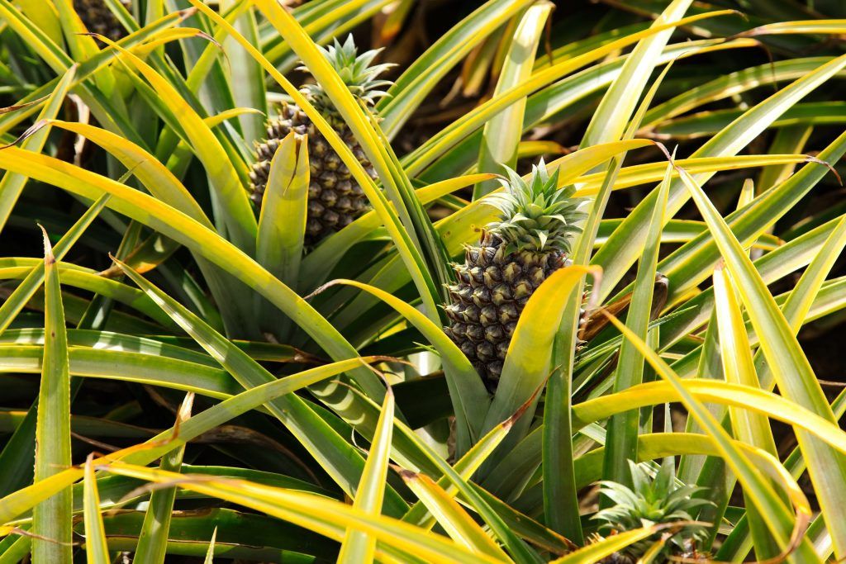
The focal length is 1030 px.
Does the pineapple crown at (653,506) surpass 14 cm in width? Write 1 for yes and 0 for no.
0
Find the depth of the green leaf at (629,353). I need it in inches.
38.0 in
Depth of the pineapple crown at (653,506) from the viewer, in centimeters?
84.9 cm
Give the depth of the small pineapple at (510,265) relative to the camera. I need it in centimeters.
98.3 cm
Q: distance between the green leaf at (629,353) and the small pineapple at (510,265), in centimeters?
14.0 cm
